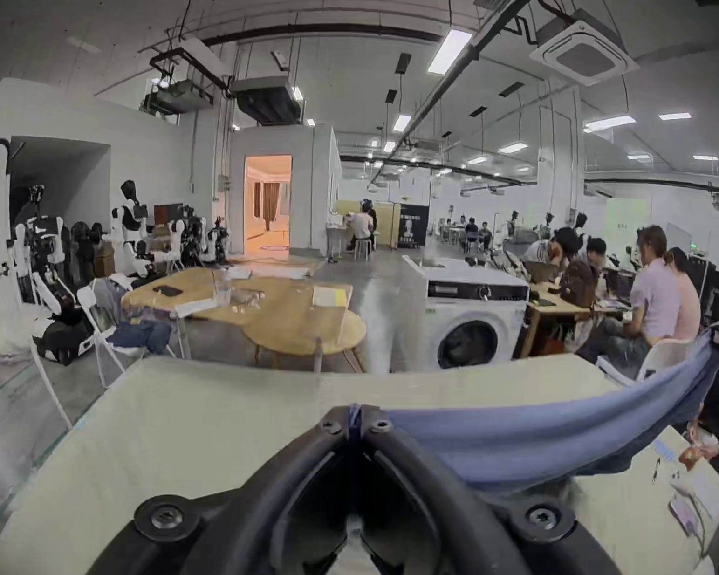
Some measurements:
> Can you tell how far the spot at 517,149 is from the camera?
Around 583.6 cm.
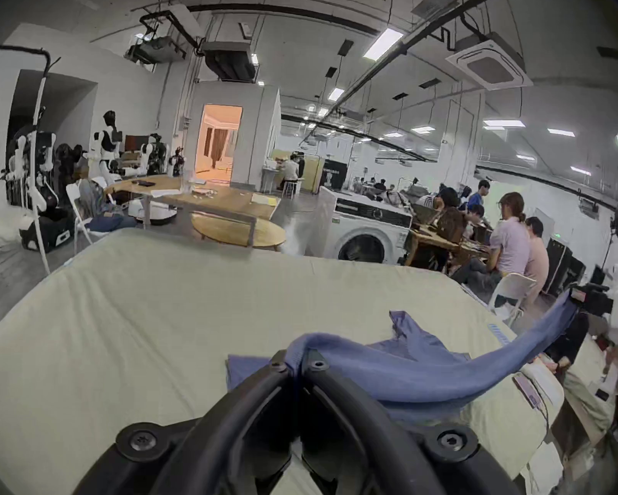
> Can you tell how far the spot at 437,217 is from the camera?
Around 173.3 cm.
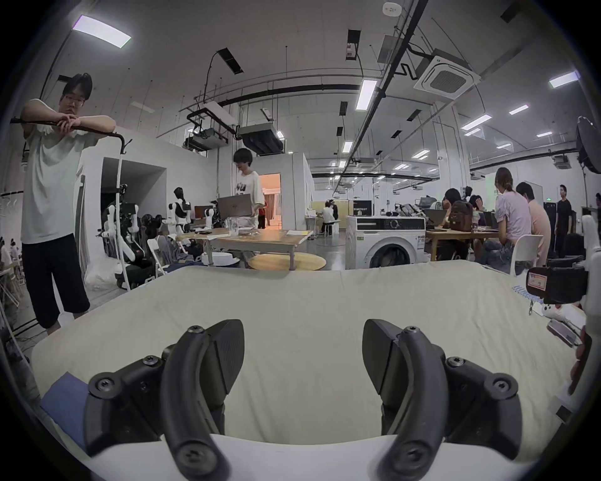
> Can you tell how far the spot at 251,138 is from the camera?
Around 461.5 cm.
